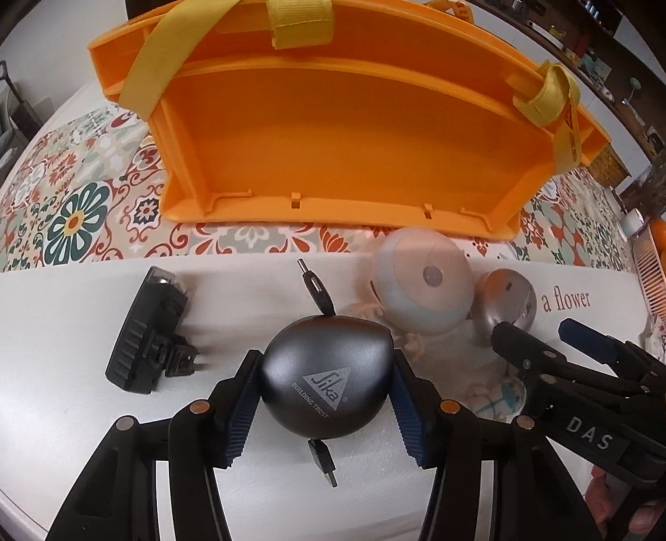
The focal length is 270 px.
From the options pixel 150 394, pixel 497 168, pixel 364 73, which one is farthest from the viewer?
pixel 497 168

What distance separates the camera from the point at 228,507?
100 mm

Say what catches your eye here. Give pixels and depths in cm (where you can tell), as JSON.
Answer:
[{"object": "round beige-and-grey sensor lamp", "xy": [424, 288], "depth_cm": 14.2}, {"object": "dark grey rounded cable gadget", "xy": [326, 382]}, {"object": "silver round case", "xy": [507, 303], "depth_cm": 15.3}, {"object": "black boxy clip-on light", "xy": [146, 332], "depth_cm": 11.3}, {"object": "bench", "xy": [43, 341]}, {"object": "orange plastic tray", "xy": [341, 135], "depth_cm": 12.9}]

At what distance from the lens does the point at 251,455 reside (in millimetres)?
118

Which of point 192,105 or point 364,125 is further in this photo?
point 364,125

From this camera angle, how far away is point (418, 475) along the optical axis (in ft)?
0.404

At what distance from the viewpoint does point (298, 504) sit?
108 mm

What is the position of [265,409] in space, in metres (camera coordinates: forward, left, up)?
(0.131, 0.037, -0.077)

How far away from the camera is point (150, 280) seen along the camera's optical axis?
4.92 inches

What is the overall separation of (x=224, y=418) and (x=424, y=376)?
0.125 metres

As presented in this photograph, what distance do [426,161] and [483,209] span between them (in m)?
0.077

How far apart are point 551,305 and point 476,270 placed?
101 millimetres

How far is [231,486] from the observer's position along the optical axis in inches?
4.20

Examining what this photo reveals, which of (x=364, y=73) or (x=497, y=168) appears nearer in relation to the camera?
(x=364, y=73)

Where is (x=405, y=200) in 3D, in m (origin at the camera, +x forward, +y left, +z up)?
(0.181, -0.051, 0.049)

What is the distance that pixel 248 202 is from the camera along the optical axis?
0.550 ft

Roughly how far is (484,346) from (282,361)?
0.148m

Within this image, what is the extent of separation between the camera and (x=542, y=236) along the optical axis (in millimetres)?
231
